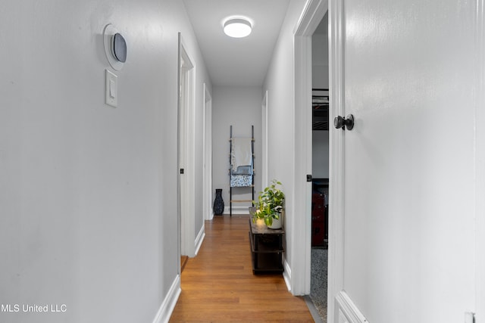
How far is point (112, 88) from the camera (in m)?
0.957
